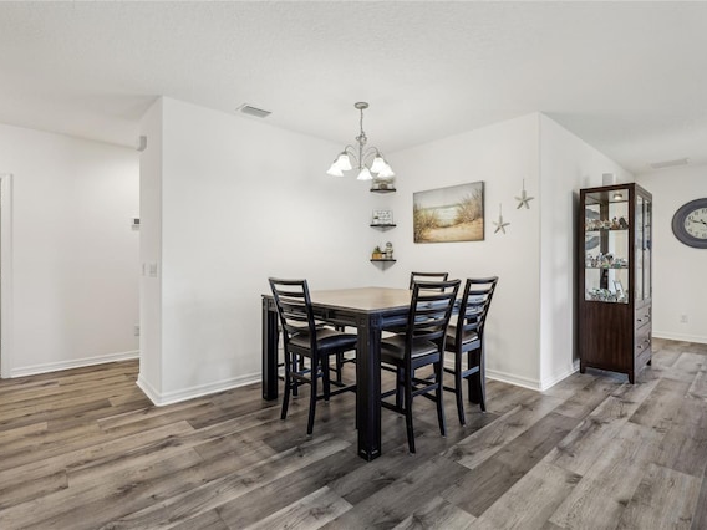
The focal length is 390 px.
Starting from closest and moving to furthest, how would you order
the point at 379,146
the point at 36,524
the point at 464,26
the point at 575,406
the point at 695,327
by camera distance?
the point at 36,524, the point at 464,26, the point at 575,406, the point at 379,146, the point at 695,327

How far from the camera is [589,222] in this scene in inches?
152

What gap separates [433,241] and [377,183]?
0.91m

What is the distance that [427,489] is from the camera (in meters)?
1.95

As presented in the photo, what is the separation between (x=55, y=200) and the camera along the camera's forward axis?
4181 millimetres

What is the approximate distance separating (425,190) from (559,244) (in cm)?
149

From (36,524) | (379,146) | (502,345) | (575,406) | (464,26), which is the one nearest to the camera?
(36,524)

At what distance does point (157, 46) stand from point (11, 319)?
10.6ft

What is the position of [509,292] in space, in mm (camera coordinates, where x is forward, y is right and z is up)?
(3640, 1465, -262)

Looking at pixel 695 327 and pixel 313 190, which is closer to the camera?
pixel 313 190

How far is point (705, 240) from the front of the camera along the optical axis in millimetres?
5212

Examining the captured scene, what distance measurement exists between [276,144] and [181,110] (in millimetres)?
918

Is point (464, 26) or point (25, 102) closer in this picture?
point (464, 26)

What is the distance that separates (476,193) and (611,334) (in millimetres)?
1875

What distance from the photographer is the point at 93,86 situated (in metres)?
2.99

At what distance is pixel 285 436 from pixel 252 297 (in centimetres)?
151

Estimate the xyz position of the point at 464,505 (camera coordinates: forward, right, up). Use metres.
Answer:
(1.82, 0.52, -1.13)

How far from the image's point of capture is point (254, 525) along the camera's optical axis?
171 cm

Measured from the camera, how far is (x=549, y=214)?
11.6 feet

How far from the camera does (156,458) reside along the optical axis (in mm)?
2304

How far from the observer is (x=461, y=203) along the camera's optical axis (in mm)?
4011

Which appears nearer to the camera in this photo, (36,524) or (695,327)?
(36,524)

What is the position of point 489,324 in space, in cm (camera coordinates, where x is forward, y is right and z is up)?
(382, 134, -58)
